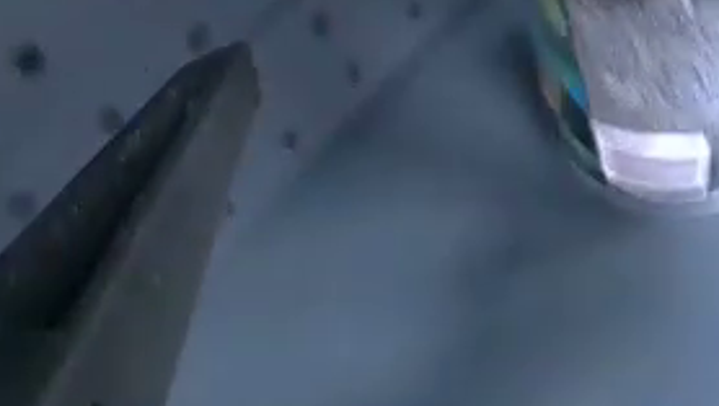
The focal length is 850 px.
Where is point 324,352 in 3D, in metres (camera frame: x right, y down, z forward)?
(-0.007, 0.036, 0.216)

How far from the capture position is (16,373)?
0.081 m

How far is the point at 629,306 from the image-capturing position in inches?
7.73

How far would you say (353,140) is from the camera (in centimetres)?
23.6

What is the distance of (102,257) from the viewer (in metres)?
0.095

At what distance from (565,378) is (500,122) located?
70 millimetres

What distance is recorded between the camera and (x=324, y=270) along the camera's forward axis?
0.734 ft

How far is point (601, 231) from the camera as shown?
20.5 cm

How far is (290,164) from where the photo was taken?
232 mm

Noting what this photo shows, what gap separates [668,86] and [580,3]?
0.090ft

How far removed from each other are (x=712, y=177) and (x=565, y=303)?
47 millimetres

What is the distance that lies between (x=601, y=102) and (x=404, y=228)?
0.065 metres

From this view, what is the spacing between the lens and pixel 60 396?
8.1 cm

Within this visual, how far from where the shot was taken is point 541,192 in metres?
0.214

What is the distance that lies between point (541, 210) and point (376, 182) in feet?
0.149

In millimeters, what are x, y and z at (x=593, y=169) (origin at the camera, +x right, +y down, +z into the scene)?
(58, -8, 205)

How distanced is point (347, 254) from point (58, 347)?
14.2 centimetres

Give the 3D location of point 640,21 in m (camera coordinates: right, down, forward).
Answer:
(0.054, -0.035, 0.155)
